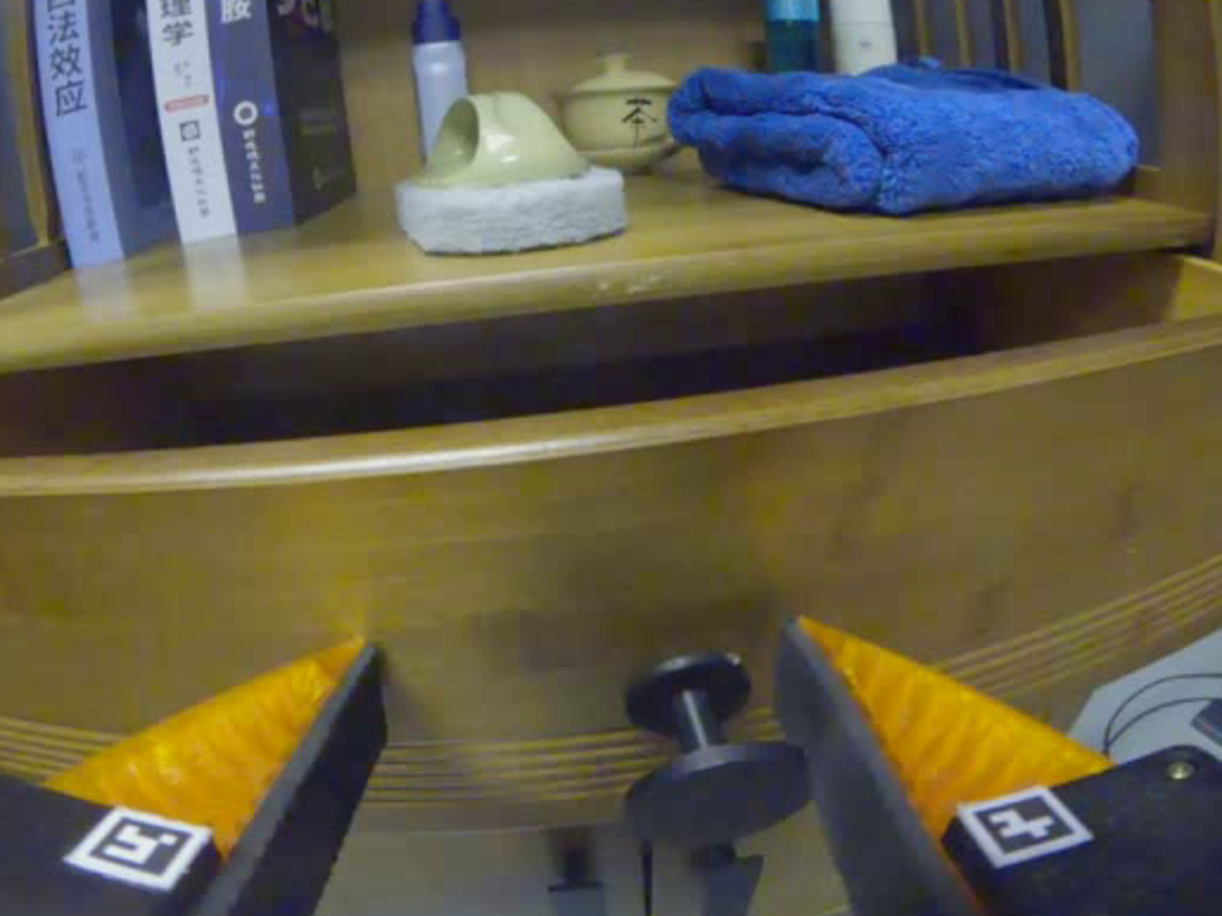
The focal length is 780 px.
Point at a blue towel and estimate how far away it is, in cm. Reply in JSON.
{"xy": [909, 138], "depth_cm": 24.3}
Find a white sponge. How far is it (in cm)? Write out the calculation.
Position in the image: (563, 210)
Edge pixels: (399, 221), (624, 204)
Size in pixels = √((624 - 399)² + (221 - 204)²) = 226 px
Physical size ≈ 8.0 cm
Depth = focal length · physical size / size in pixels = 780 · 8.0 / 226 = 27.6 cm
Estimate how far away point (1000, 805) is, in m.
0.068
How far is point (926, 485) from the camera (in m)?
0.148
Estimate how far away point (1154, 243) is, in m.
0.248
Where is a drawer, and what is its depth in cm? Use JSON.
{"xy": [1004, 463], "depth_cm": 14.9}
